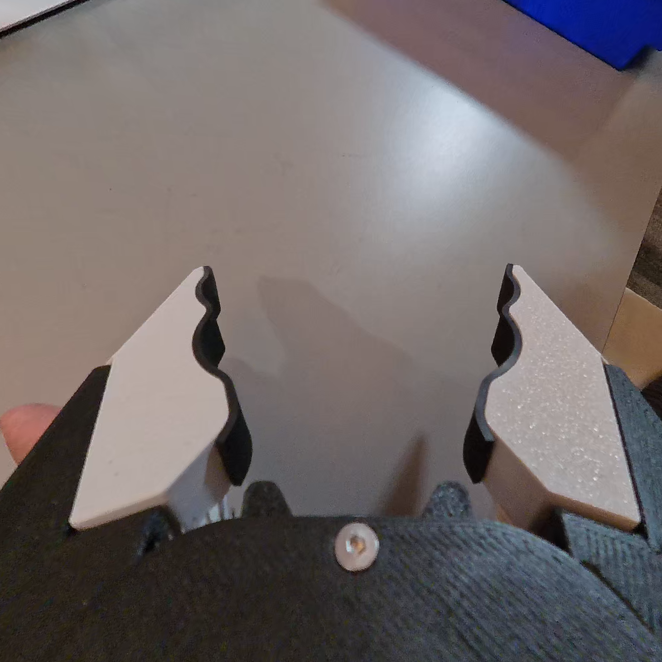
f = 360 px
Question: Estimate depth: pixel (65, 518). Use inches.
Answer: 2.5 inches.

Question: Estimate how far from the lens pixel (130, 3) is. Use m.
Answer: 0.233 meters.

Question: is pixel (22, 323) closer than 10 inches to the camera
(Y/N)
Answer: Y.

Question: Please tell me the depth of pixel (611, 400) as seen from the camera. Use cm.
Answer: 7.3 centimeters.

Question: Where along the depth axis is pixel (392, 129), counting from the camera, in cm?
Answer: 22.2 centimeters.

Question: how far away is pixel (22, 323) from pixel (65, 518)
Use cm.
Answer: 13.7 centimeters.

